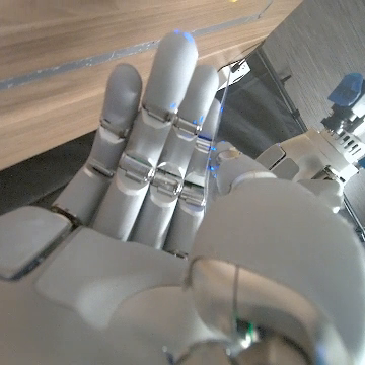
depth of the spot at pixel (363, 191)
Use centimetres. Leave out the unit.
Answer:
181.2
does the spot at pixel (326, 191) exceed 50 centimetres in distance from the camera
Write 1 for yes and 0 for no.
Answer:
0
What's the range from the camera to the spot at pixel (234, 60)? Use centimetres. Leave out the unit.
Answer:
83.6
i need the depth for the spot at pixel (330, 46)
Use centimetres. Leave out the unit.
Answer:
160.1
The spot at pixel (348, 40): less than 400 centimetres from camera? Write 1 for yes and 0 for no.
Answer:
1
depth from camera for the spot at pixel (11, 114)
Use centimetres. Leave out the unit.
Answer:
32.7
